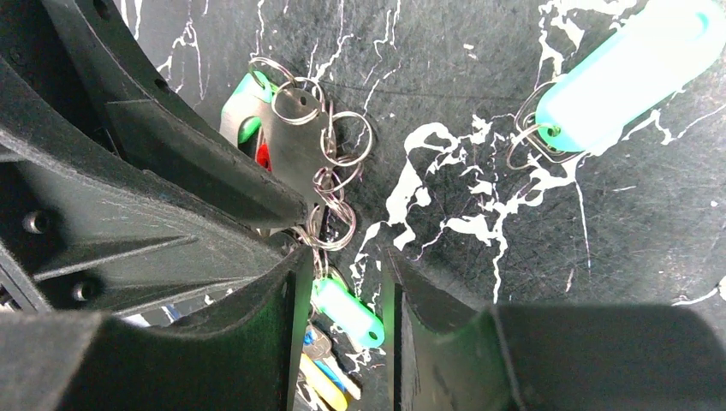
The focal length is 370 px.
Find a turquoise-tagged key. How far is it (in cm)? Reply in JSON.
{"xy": [666, 46], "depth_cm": 9.7}
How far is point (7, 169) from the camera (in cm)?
10.5
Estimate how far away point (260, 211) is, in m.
0.164
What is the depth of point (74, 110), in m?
0.136
